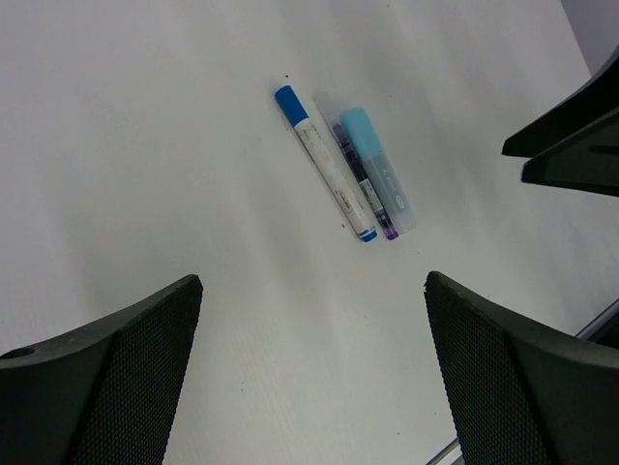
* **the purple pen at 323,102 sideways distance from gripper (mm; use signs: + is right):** 10
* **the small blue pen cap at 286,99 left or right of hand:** left
